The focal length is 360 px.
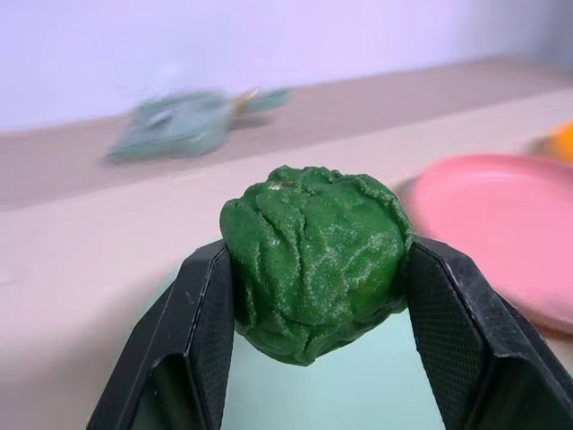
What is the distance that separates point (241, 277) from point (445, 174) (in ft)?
0.945

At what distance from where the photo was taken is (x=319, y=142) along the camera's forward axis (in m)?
0.415

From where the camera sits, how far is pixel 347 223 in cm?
9.0

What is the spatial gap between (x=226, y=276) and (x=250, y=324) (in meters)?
0.013

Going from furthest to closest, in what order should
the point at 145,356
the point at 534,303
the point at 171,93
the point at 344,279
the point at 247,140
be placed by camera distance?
the point at 171,93 > the point at 247,140 > the point at 534,303 > the point at 344,279 > the point at 145,356

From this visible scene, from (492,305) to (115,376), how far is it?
7.0cm

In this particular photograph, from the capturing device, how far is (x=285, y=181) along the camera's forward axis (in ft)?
0.342

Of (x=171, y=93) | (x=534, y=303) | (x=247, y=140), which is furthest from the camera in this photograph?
(x=171, y=93)

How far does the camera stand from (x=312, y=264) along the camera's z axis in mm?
81

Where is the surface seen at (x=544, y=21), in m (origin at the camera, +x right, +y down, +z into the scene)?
(0.604, -0.459, 0.820)

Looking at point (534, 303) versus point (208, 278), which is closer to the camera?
point (208, 278)

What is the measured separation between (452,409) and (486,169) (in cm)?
32.1

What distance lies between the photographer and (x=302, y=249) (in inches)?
3.30

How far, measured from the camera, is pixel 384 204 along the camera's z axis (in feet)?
0.317

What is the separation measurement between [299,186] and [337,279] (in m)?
0.032

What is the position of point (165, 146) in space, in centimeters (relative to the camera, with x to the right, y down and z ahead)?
(-13.6, -7.9, 39.5)

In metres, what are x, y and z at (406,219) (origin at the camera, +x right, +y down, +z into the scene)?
(0.032, 0.001, 0.095)

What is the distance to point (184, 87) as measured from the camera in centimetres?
51.9

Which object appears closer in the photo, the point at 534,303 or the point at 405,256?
the point at 405,256

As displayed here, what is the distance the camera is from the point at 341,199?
0.096 m

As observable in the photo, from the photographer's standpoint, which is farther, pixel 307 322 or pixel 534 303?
pixel 534 303

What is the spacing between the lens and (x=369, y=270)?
86 millimetres
